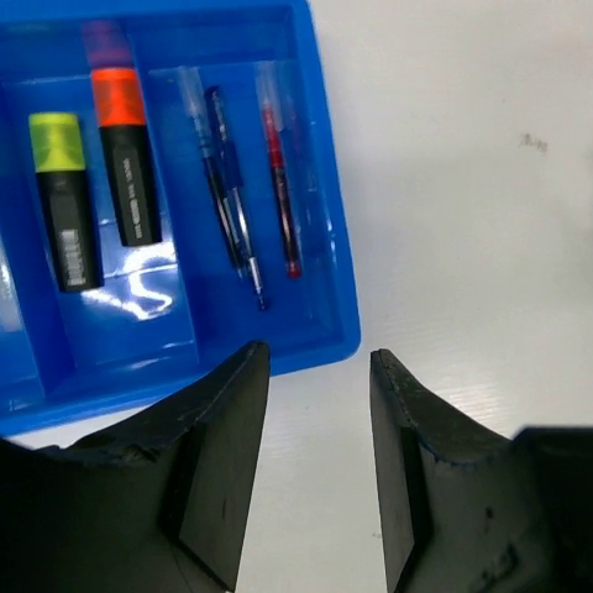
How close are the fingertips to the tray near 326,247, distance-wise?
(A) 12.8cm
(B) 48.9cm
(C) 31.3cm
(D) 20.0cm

A

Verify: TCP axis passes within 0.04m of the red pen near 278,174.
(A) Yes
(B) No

B

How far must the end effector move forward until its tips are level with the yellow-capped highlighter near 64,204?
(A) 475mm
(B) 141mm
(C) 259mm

B

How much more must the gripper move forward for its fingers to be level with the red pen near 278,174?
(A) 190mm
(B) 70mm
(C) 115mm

A

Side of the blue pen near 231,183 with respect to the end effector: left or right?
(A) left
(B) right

A

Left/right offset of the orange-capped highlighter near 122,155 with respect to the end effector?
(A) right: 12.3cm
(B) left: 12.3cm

B

